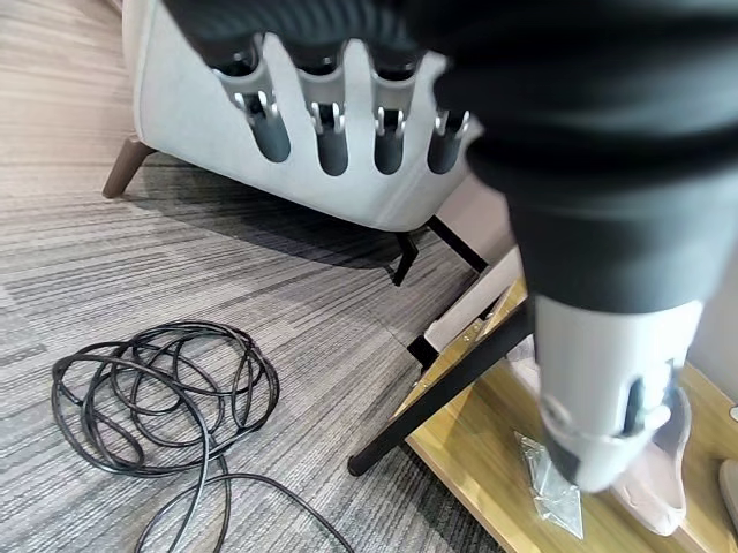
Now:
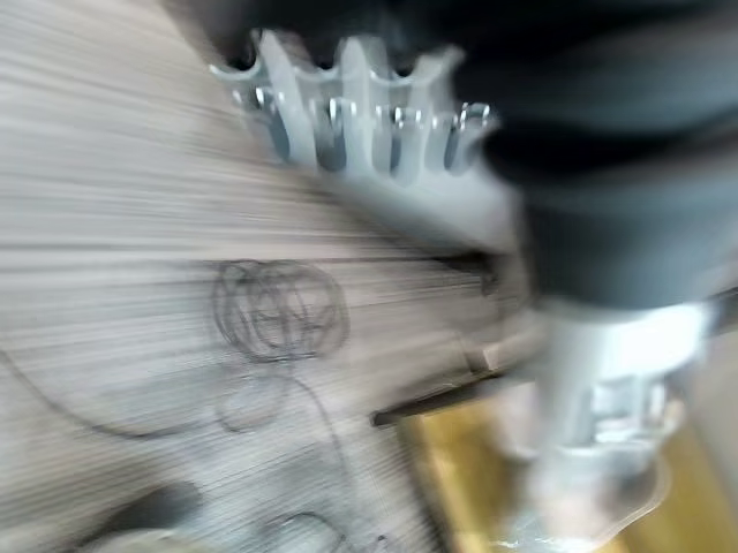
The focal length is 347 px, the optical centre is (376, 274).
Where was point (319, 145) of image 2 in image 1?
moved
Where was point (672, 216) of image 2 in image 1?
moved
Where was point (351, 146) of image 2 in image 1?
moved
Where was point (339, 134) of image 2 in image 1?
moved
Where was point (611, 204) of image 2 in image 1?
on the gripper
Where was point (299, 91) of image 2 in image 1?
moved
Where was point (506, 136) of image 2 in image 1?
on the gripper
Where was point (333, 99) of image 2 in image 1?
moved
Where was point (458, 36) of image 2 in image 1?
on the gripper
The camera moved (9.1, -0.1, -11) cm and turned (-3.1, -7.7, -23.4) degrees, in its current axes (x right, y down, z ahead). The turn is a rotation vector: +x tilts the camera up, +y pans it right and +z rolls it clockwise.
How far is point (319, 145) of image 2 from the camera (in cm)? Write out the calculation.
In image 1: it moved, so can't triangulate
Depth by eye: about 7.8 cm
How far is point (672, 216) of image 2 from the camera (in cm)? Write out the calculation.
In image 1: it moved, so can't triangulate
Depth by eye: about 7.5 cm
